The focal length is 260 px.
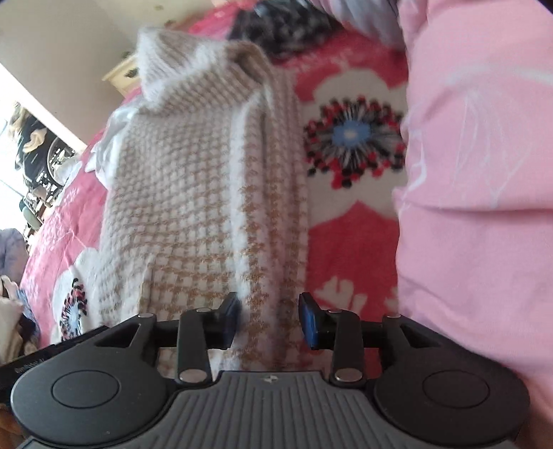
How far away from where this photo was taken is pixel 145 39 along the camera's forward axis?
1.017 ft

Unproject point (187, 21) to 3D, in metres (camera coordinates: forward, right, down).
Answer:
(1.021, -0.451, -1.064)

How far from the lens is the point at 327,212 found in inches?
8.23

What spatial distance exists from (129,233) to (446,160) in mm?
234

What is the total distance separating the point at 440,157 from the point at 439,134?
0.038 ft

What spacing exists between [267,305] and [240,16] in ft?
1.556

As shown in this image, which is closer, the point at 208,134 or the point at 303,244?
the point at 303,244

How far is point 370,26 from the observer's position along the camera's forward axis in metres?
0.229

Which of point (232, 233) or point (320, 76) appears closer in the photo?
point (232, 233)

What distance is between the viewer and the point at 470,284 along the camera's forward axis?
64 millimetres

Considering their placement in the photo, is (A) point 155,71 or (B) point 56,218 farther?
(B) point 56,218

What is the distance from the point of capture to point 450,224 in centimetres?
7.8

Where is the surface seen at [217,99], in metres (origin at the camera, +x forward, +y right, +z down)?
(0.266, -0.064, -0.139)

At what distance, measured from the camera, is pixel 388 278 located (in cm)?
16.1

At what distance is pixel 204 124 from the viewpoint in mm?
263

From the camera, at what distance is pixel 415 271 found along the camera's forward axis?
0.097 metres

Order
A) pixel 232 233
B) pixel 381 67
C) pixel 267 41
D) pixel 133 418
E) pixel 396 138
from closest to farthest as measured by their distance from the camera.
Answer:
pixel 133 418 < pixel 232 233 < pixel 396 138 < pixel 381 67 < pixel 267 41

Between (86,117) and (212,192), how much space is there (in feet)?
5.392

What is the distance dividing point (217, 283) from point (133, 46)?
1994 mm

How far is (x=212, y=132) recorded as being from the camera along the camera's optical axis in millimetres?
252

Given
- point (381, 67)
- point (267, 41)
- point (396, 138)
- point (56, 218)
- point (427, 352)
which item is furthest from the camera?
point (56, 218)

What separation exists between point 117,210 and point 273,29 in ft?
1.228

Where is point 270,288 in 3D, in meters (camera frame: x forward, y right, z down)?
(0.145, -0.003, 0.036)
